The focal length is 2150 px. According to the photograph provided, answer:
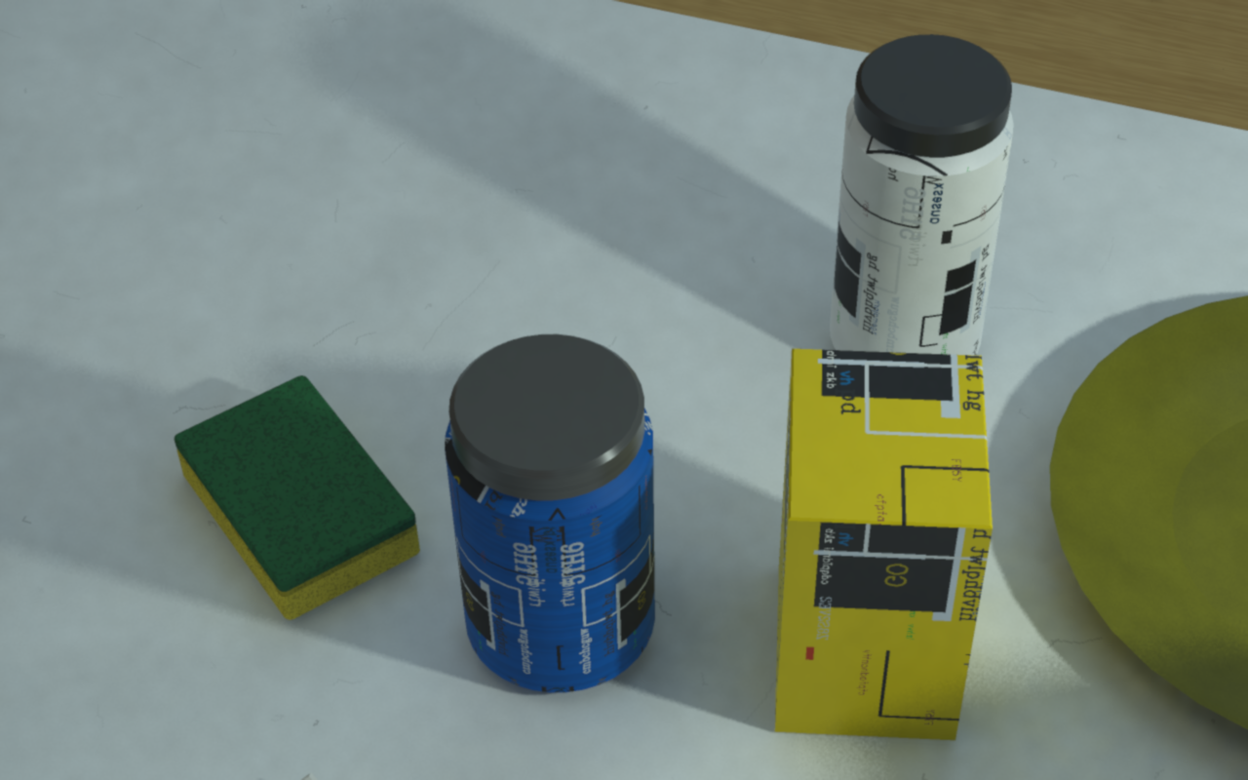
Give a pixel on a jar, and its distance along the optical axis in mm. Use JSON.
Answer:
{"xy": [920, 197], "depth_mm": 810}

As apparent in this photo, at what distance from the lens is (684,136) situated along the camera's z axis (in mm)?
1005

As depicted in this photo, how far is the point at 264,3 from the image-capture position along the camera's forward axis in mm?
1079

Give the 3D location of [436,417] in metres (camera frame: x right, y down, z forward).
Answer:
(-0.078, 0.011, 0.887)

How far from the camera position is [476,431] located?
0.714 metres

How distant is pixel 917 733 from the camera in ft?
2.540

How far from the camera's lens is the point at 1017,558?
2.732 ft

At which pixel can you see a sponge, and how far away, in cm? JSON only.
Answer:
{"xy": [297, 496], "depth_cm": 82.8}

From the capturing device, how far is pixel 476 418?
2.354ft

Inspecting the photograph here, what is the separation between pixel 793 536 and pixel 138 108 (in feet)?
1.550

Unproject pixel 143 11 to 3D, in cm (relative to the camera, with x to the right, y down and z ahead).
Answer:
(-24.1, -19.0, 107.6)

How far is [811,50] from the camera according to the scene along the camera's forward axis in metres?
1.046

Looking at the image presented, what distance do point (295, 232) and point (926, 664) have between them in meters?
0.375

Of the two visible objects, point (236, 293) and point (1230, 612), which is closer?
point (1230, 612)

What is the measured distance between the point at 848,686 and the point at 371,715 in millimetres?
176

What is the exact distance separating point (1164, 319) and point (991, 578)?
0.146 metres

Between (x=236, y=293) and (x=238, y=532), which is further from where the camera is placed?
(x=236, y=293)

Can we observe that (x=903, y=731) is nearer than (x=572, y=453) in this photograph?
No

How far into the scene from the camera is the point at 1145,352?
2.885 feet
